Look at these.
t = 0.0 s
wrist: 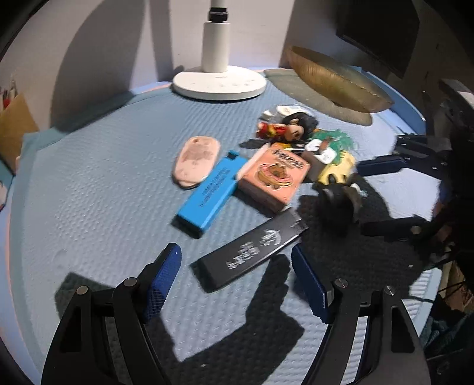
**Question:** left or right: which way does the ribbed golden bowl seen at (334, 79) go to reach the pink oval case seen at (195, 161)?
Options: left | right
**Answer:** left

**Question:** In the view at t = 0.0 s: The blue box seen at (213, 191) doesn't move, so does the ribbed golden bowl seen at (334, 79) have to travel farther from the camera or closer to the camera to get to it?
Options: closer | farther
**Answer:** closer

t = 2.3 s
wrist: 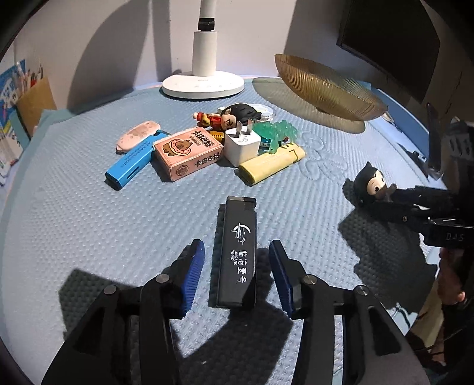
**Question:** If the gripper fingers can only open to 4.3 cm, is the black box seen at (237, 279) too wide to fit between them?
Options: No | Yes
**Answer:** No

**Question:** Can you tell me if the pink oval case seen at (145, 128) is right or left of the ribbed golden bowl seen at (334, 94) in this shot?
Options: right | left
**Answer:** left

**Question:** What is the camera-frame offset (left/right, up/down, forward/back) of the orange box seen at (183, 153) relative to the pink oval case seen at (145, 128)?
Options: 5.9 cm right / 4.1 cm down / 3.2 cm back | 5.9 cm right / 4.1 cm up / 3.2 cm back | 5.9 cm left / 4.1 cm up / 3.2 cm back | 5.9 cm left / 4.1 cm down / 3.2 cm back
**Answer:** 5.9 cm right / 4.1 cm down / 3.2 cm back

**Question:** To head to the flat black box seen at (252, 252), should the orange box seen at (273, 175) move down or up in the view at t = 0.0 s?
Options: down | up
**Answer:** down

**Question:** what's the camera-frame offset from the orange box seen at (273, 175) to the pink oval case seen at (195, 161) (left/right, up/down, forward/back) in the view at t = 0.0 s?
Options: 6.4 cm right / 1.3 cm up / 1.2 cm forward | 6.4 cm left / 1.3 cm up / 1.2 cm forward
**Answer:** 6.4 cm left / 1.3 cm up / 1.2 cm forward

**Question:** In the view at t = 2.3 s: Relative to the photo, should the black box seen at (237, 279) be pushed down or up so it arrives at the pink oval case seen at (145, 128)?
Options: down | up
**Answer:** up

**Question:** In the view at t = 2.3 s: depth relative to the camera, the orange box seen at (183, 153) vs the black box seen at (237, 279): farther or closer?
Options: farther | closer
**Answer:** farther

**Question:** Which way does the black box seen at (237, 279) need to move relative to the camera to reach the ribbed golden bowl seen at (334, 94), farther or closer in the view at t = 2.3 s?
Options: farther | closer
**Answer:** farther

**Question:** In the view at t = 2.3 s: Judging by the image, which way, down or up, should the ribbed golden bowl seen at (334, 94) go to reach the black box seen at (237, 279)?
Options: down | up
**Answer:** down

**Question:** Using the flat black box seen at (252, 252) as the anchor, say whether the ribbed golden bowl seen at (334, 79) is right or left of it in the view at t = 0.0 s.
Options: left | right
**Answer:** right

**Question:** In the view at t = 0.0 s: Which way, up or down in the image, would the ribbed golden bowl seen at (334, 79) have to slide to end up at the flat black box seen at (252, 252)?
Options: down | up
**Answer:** down

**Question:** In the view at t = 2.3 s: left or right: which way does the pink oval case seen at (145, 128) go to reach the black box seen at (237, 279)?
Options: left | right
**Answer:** right

